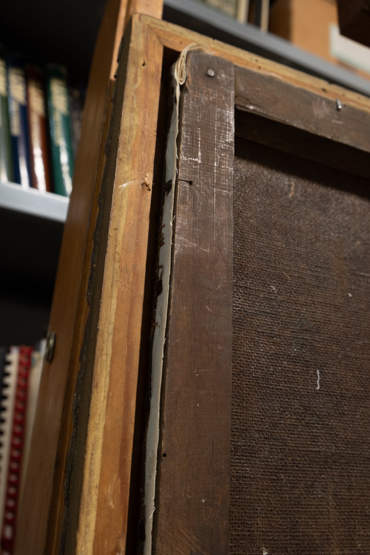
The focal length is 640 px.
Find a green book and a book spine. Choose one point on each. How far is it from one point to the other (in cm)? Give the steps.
Green book: at (60, 130), depth ≈ 114.7 cm
Book spine: at (18, 121), depth ≈ 112.2 cm
Offset in the image plane ≈ 6.8 cm
Depth offset = 114.7 - 112.2 = 2.5 cm
Total distance = √(offset in the image plane² + depth offset²) = √(6.8² + 2.5²) = 7.2 cm
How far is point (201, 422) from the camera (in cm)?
67.2
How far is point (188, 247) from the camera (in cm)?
71.0
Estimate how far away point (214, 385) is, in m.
0.685
